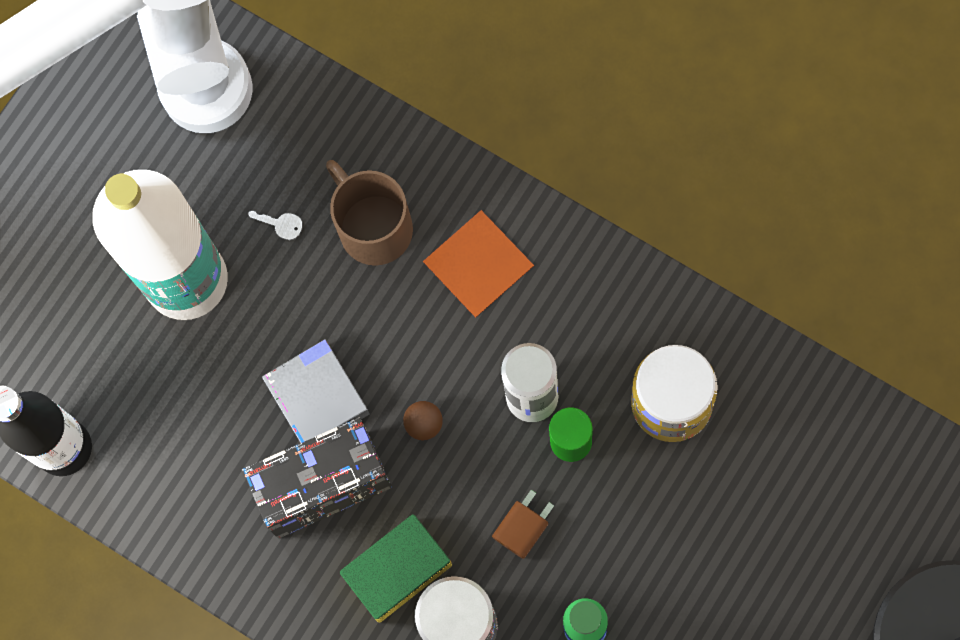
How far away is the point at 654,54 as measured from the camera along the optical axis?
3181 mm

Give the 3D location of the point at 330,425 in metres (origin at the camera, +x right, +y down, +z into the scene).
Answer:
(-0.151, 0.106, 2.095)

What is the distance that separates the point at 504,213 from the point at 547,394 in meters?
0.247

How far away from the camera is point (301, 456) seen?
80.08 inches

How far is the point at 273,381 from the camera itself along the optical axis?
6.919 feet

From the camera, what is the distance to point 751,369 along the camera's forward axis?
2.115m

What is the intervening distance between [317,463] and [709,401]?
0.387 metres

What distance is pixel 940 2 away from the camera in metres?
3.178

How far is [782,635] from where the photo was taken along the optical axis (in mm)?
2049

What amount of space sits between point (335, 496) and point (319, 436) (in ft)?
0.203

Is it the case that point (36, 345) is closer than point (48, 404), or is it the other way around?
point (48, 404)

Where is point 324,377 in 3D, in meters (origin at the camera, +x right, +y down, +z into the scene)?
(-0.158, 0.058, 2.107)

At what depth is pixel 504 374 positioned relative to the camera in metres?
1.991

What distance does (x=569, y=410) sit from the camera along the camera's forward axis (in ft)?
6.704

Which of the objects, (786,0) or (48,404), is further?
(786,0)

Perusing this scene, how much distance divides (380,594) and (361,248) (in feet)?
1.142

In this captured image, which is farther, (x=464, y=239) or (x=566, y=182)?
(x=566, y=182)

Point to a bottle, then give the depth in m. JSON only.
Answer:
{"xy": [585, 620], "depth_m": 1.949}

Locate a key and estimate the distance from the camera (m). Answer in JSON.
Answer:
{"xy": [282, 224], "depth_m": 2.173}
